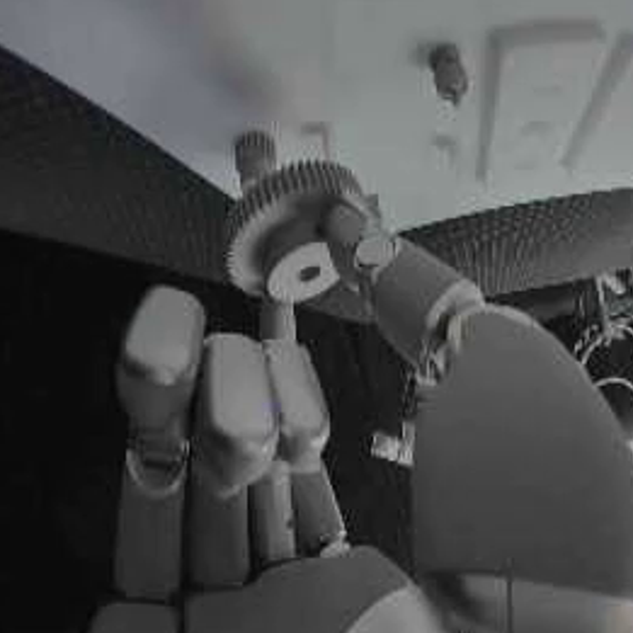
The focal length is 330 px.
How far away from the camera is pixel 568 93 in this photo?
12.2cm

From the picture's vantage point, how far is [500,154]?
6.99 inches

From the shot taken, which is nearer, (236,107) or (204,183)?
(236,107)

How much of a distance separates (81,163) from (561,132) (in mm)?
275

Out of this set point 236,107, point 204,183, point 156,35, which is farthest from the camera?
point 204,183

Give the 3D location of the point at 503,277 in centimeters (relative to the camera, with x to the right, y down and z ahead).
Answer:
(30.7, -5.8, 48.8)

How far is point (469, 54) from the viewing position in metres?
0.119

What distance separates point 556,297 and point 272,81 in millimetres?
1450

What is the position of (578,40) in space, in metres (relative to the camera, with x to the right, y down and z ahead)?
(0.106, -0.099, 0.094)

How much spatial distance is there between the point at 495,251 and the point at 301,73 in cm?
33.0

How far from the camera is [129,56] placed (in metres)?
0.106

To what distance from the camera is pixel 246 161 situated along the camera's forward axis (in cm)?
15.9

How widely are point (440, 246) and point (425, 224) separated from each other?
0.209 ft

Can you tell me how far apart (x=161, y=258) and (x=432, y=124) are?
0.240 metres

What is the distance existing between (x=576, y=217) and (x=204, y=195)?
351 mm

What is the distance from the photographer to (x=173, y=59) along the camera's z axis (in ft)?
0.370

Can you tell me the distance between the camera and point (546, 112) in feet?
0.453

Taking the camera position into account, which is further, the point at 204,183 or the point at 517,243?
the point at 517,243

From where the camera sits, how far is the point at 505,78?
121 millimetres

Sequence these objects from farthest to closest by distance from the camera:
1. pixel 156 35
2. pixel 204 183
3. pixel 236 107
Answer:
pixel 204 183 > pixel 236 107 > pixel 156 35

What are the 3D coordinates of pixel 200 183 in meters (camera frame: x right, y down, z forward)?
(-0.075, -0.069, 0.200)

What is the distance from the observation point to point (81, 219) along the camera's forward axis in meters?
0.200

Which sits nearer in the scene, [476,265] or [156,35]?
[156,35]
